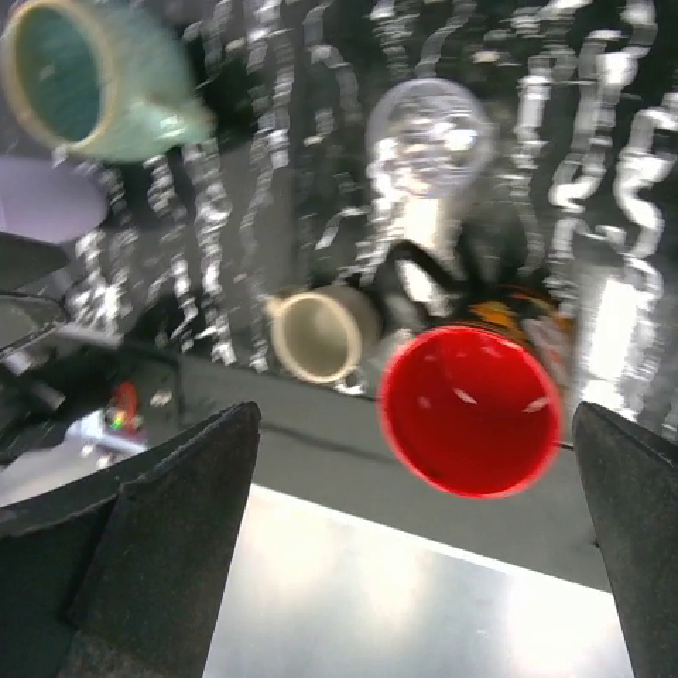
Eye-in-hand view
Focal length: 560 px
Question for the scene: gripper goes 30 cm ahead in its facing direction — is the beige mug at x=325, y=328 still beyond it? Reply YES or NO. NO
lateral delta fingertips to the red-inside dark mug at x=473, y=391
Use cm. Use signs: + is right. +3.9
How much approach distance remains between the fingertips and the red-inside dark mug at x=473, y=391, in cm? 14.2
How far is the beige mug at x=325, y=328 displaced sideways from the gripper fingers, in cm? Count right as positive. -7.4
